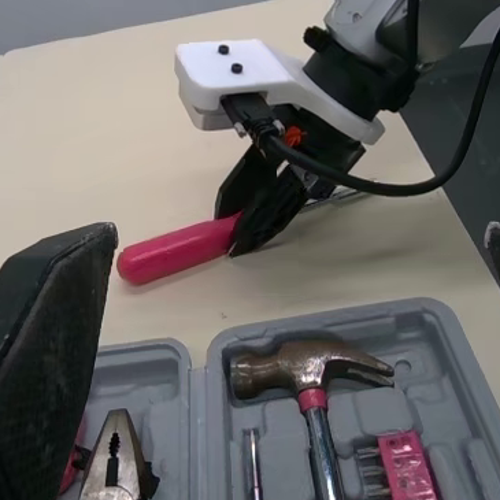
Q: Compute the real length of the dotted pink grip at (x=150, y=260).
a: 45 millimetres b: 29 millimetres c: 70 millimetres
A: c
Q: What is the true 3D distance from the hammer at (x=302, y=367) to the dotted pink grip at (x=150, y=260)?
a: 251 millimetres b: 115 millimetres
A: b
Q: For my lab report, what is the width of the dotted pink grip at (x=150, y=260), in mm? A rough figure will do.
A: 22 millimetres
